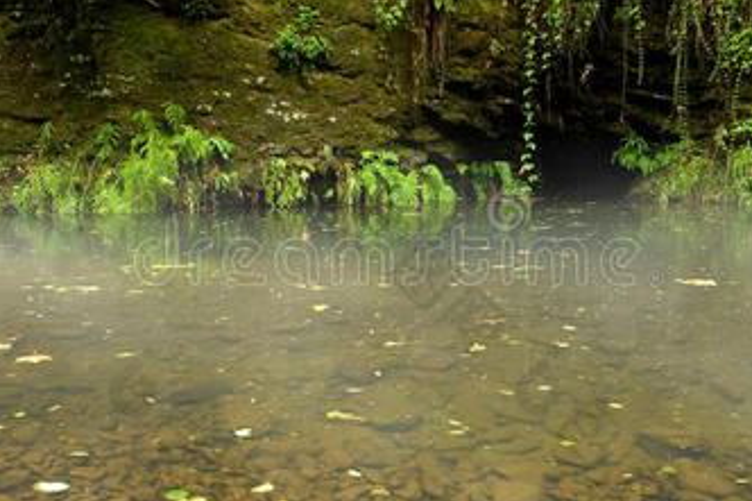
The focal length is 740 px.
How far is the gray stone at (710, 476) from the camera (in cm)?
226.0
